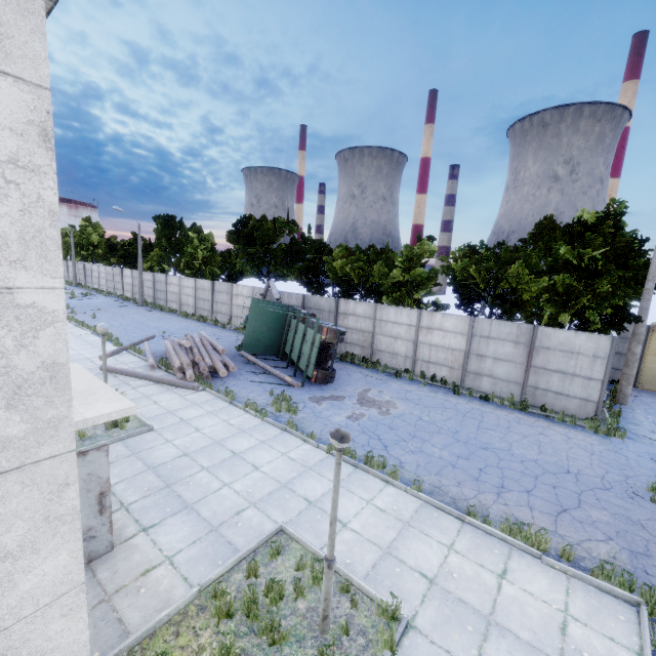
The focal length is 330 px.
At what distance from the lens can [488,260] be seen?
19.0 meters

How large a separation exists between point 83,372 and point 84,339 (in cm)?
1750

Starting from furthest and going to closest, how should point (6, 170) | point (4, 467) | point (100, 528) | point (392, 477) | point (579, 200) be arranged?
point (579, 200)
point (392, 477)
point (100, 528)
point (4, 467)
point (6, 170)

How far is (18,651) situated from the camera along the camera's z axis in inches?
106

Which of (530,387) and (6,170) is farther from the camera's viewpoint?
(530,387)

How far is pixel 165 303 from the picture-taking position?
36.2 metres

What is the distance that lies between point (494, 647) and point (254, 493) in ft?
17.8

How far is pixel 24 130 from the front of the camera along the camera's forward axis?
2.23 metres

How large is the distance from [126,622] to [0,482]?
4383mm

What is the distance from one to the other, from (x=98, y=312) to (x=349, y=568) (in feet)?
111

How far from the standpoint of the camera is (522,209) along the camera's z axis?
78.5 meters

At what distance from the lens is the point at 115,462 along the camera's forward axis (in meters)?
8.95

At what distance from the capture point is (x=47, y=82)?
2281 millimetres

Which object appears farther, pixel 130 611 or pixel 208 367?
pixel 208 367

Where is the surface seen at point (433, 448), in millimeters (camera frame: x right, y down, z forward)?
(3491, 4002, 10898)

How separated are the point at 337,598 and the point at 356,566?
748 mm

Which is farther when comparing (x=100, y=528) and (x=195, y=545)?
(x=195, y=545)

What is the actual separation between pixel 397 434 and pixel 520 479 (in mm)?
3844

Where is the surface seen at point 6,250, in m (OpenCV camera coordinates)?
(-2.21, -0.53, 2.26)

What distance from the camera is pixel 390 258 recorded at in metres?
23.2

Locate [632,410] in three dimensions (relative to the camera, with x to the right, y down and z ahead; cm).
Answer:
(1458, 395, 1569)

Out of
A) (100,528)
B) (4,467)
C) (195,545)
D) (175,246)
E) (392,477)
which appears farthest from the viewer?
(175,246)

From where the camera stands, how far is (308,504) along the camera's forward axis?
7895 millimetres
